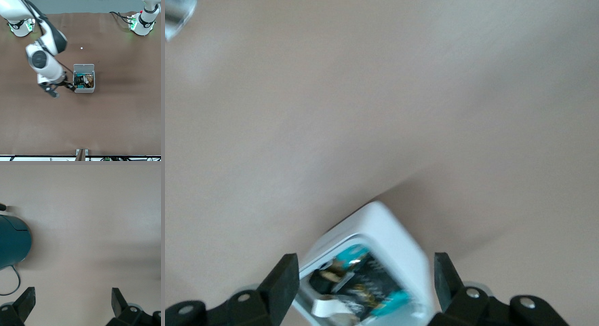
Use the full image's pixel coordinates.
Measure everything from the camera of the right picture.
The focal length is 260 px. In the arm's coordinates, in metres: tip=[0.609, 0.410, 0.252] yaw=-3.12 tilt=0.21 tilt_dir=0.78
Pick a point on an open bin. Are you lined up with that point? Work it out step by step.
Open bin: pixel (399, 234)
Going straight down, the gripper lands at: (400, 162)
Gap right in the picture: about 0.003 m
Gap up in the picture: about -0.100 m
Picture right, in the arm's axes = (cos(yaw), sin(yaw)) = (cos(-3.12), sin(-3.12)) = (-1.000, -0.022)
Picture up, in the arm's axes = (-sin(yaw), cos(yaw)) = (0.022, -1.000)
Move = gap right * picture right + gap up * picture up = 0.003 * (-1.000, -0.022) + (-0.100) * (0.022, -1.000) = (-0.005, 0.100) m
New position = tip + move = (0.609, 0.410) + (-0.005, 0.100) = (0.604, 0.510) m
Distance to move = sqrt((-0.005)^2 + 0.100^2) = 0.100 m
Lined up (within 0.02 m)? 0.100 >= 0.02, so no
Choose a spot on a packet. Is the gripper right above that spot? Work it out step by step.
Packet: pixel (369, 286)
Going straight down, the gripper lands at: (400, 162)
Gap right in the picture: about -0.031 m
Gap up in the picture: about -0.144 m
Picture right, in the arm's axes = (cos(yaw), sin(yaw)) = (cos(-3.12), sin(-3.12)) = (-1.000, -0.022)
Picture up, in the arm's axes = (-sin(yaw), cos(yaw)) = (0.022, -1.000)
Move = gap right * picture right + gap up * picture up = -0.031 * (-1.000, -0.022) + (-0.144) * (0.022, -1.000) = (0.028, 0.145) m
New position = tip + move = (0.609, 0.410) + (0.028, 0.145) = (0.637, 0.555) m
Distance to move = sqrt(0.028^2 + 0.145^2) = 0.148 m
Lined up (within 0.02 m)? 0.148 >= 0.02, so no
